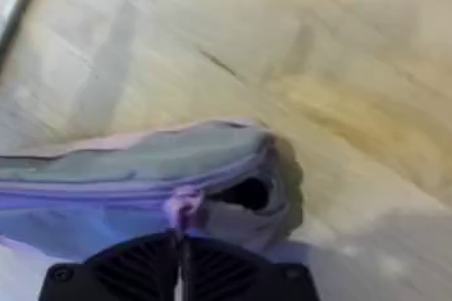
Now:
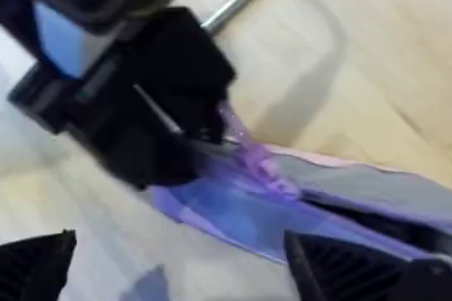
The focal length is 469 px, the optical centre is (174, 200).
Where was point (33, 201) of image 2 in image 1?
out of view
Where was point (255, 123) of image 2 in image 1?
[66, 119]
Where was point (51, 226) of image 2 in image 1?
out of view
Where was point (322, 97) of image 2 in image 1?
[124, 68]
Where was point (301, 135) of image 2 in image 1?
[113, 116]
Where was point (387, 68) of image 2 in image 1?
[183, 8]
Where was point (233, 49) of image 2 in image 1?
[32, 46]
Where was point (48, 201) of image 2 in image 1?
out of view
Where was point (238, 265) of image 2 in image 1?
hidden
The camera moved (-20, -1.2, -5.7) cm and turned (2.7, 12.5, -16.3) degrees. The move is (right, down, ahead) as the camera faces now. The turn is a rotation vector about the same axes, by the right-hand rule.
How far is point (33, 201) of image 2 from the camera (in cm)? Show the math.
In image 1: out of view, so can't triangulate
Depth ~ 39.8 cm
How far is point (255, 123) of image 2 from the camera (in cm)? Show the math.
In image 1: (66, 119)
Lens distortion: small
Without the rotation = (66, 119) rotated by (-2.7, -12.5, 16.3) degrees = (-20, 93)
Disparity in x = -20 - 255 = -275 px
Pixels from centre = -20 - 174 = -194 px
Depth = (focal length * move right - pixels from centre * move ahead) / disparity = (469 * (-20) - (-194) * (-5.7)) / (-275) = (-9380 - 1105.8) / (-275) = -10485.8 / (-275) = 38.1 cm
